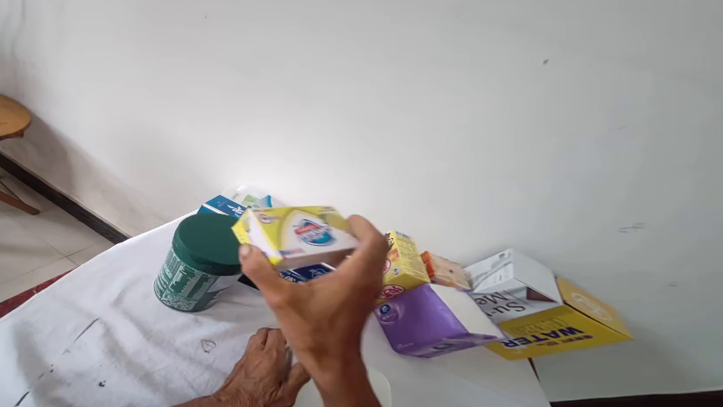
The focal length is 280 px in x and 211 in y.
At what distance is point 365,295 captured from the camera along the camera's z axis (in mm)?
217

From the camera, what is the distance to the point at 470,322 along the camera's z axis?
0.46 m

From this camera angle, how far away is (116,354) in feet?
0.65

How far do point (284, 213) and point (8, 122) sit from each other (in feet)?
3.69

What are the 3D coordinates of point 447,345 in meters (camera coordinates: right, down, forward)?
(0.121, 0.274, 0.481)

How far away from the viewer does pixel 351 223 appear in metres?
0.27

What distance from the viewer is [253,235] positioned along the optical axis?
0.694 ft

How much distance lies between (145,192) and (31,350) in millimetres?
781

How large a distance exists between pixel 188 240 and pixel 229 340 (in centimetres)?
20.1

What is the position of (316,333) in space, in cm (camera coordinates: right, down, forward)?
(-2.3, 11.5, 18.8)

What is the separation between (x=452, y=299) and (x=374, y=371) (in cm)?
17.7

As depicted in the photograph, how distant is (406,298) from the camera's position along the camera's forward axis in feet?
1.69

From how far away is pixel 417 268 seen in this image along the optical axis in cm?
53.6

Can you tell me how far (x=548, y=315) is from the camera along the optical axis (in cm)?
60.2

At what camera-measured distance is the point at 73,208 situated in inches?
35.31

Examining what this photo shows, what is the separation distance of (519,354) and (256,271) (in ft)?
2.12

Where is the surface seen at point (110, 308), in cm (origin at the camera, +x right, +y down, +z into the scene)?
(-27.6, 16.3, 23.4)

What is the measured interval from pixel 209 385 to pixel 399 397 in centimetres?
25.3
